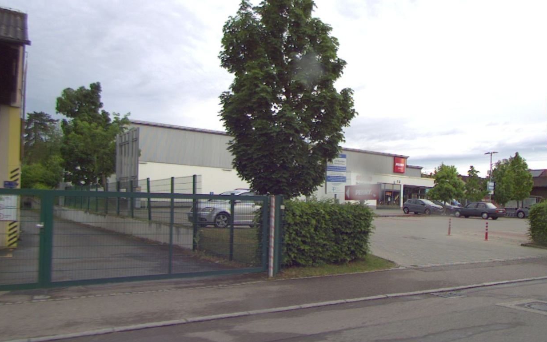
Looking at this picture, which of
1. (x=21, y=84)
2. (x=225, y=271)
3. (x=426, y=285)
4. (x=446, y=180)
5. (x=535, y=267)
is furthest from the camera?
(x=446, y=180)

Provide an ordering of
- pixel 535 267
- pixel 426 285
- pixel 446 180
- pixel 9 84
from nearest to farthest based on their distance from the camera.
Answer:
pixel 426 285, pixel 535 267, pixel 9 84, pixel 446 180

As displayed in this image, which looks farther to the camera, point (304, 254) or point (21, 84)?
point (21, 84)

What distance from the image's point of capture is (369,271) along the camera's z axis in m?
10.0

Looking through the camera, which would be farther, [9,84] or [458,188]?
[458,188]

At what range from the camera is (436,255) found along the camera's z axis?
41.8 ft

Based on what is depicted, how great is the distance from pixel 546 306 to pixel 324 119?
7.20 meters

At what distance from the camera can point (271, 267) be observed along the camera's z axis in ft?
31.2

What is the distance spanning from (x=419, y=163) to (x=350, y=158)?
12758 mm

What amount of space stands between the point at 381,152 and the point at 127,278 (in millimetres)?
55447

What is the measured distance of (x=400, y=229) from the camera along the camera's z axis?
1967 centimetres

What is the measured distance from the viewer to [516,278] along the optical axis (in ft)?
33.0

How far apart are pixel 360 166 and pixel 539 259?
151 feet

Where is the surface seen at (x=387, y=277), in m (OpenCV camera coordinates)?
(2.45, 2.20, 9.28)

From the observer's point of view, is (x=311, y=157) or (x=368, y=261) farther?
(x=311, y=157)

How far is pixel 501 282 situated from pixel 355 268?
313cm

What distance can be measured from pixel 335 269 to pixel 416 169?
2266 inches

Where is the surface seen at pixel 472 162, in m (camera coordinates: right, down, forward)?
(19.29, -0.76, 42.69)

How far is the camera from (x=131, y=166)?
21.6 meters

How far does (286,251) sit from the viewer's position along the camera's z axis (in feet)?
34.3

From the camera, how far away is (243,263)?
921 cm

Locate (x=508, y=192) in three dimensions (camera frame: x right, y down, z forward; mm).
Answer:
(24049, 2175, 44869)

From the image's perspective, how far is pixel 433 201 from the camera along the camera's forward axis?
137 feet
